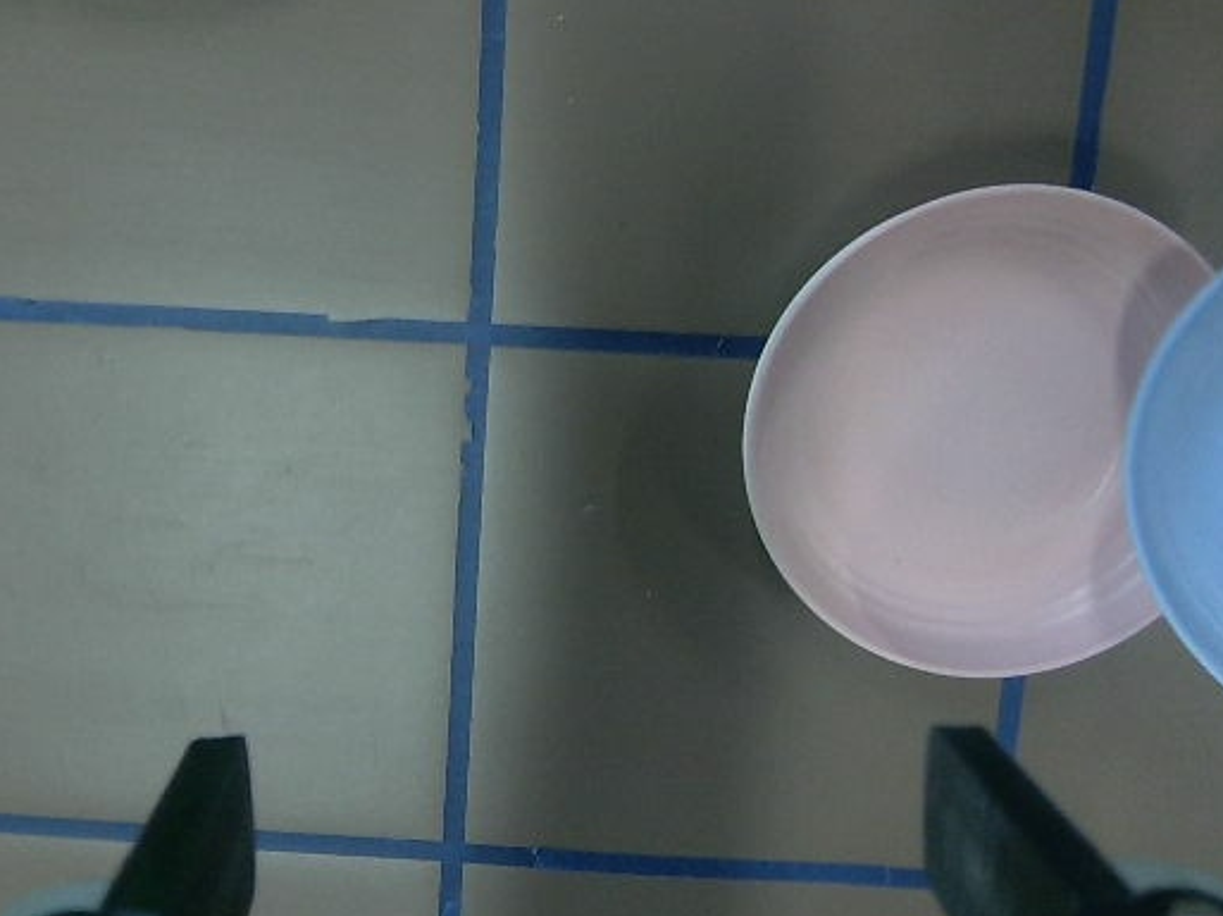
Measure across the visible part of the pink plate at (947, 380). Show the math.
Real size ≈ 20.5 cm
Edge pixels: (927, 668), (1003, 187)
Apparent size = sqrt((1003 - 927)^2 + (668 - 187)^2) = 487 px
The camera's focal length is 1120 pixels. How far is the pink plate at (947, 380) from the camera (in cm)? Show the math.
Distance from the camera = focal length * real size / apparent size = 1120 * 20.5 / 487 = 47.1 cm
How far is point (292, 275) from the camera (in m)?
0.473
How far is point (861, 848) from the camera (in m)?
0.518
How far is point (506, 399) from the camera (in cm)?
48.1
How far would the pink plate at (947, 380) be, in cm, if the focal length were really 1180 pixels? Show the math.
Distance from the camera = focal length * real size / apparent size = 1180 * 20.5 / 487 = 49.7 cm
